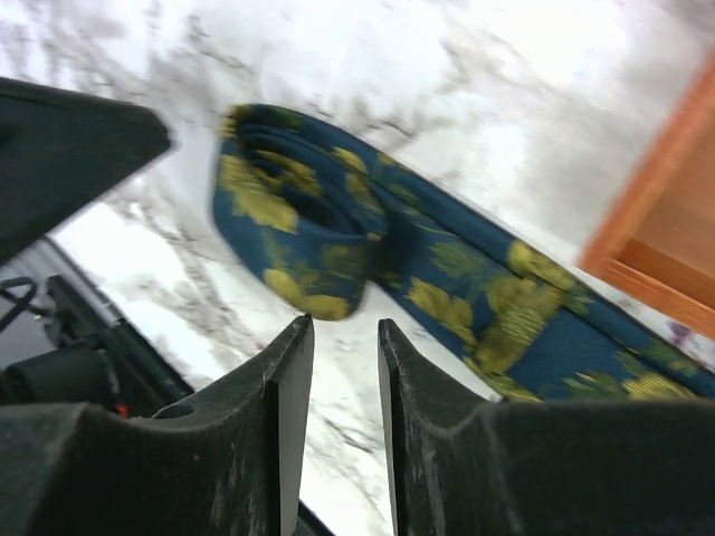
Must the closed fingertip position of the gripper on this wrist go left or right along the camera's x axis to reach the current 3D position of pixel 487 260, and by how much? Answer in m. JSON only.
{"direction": "right", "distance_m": 0.055}

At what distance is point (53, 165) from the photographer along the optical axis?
0.109 metres

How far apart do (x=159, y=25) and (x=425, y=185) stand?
19.1cm

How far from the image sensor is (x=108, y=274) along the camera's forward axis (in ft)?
1.104

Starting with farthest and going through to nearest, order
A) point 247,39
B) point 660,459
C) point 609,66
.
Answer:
point 247,39 → point 609,66 → point 660,459

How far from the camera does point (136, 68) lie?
26.8 centimetres

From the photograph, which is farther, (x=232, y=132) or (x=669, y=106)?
(x=232, y=132)

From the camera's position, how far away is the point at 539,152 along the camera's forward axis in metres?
0.157

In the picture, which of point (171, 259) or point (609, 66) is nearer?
point (609, 66)

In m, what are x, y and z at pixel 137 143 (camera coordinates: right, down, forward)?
(-0.061, -0.035, 0.118)

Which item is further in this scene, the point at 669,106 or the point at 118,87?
the point at 118,87

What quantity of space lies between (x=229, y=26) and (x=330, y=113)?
7.8 centimetres

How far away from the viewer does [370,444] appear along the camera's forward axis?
0.229 metres

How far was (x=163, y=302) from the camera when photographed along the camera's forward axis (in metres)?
0.304

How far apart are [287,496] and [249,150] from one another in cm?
13.2

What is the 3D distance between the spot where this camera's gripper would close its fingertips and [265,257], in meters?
0.043

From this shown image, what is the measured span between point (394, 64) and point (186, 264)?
18.2 cm

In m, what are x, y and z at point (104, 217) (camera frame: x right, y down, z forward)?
(-0.191, -0.040, 0.324)

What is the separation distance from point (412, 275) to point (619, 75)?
0.331ft

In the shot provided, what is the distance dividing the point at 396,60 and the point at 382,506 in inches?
8.66

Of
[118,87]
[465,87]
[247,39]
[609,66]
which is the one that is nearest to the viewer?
[609,66]

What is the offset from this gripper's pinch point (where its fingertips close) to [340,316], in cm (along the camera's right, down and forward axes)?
(-0.2, -0.1, 2.5)

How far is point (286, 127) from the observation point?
190 mm

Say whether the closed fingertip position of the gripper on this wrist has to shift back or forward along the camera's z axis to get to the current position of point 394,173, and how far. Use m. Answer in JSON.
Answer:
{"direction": "forward", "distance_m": 0.035}

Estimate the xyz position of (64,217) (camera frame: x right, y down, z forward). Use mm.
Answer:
(-78, -14, 114)

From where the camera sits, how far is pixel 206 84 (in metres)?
0.239

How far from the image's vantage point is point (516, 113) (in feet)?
0.520
